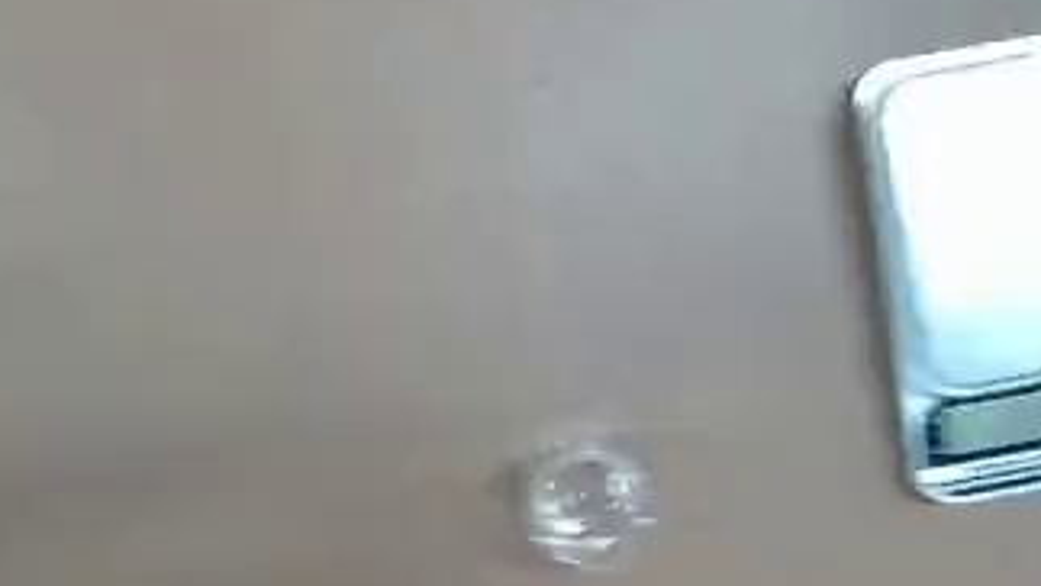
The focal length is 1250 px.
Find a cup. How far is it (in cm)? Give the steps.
Pixel: (584, 500)
Endpoints: (520, 503), (652, 503)
Size in pixels = 652 - 520 = 132 px
Actual size ≈ 6.2 cm
Depth = focal length × actual size / size in pixels = 1250 × 6.2 / 132 = 58.7 cm
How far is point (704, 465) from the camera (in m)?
0.58
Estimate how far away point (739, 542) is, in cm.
58.7
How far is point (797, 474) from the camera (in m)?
0.58
